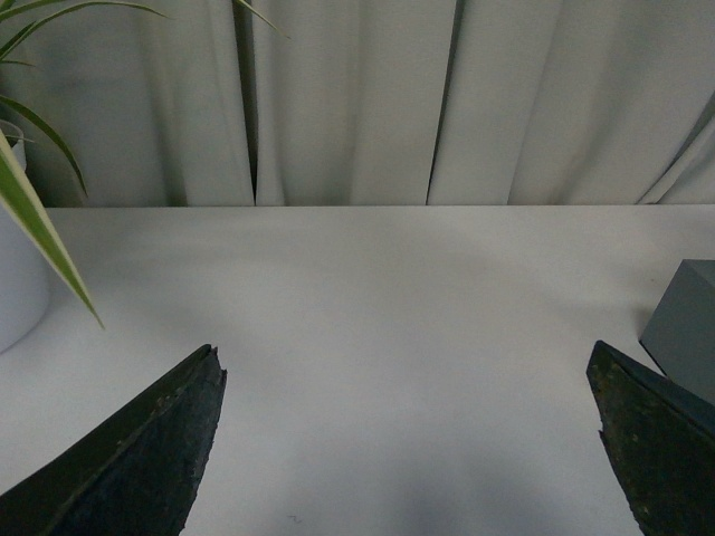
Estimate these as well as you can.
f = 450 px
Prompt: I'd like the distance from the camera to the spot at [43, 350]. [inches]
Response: 13.1 inches

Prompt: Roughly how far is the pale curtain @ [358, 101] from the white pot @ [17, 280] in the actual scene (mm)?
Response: 353 millimetres

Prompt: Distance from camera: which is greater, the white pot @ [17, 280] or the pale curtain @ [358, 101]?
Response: The pale curtain

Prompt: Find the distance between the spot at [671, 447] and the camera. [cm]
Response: 7.2 centimetres

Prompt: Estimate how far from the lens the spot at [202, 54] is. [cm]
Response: 43.1 centimetres

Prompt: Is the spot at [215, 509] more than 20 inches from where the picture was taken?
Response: No

